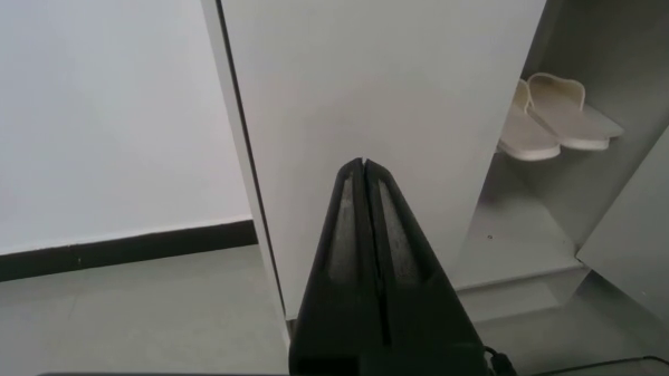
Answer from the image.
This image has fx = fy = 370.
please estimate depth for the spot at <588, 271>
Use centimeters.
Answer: 60.8
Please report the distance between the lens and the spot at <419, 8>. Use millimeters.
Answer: 261
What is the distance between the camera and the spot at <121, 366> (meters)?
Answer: 0.605
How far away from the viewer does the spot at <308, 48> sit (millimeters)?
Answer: 262
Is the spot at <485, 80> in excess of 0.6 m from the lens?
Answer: no
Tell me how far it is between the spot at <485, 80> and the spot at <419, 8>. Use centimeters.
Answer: 9.3
